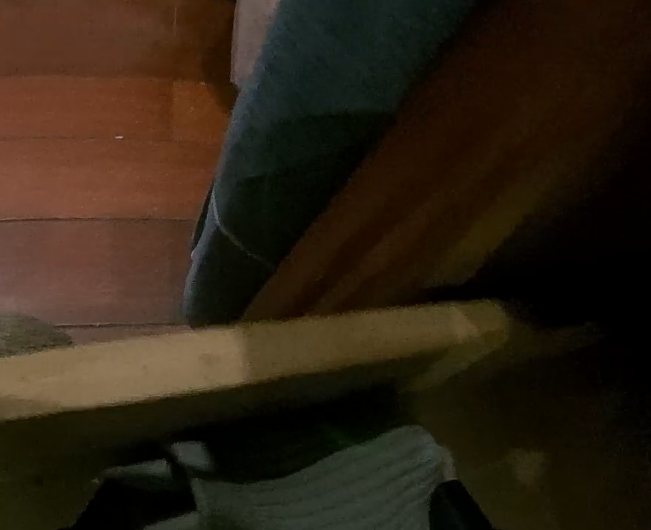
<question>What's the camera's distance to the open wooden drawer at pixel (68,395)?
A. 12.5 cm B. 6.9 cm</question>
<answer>B</answer>
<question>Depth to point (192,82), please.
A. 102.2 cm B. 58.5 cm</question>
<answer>B</answer>
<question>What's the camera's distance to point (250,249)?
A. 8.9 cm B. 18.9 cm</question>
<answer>B</answer>
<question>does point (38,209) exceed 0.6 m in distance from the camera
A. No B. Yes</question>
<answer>A</answer>
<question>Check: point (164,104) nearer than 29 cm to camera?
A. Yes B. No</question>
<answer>B</answer>
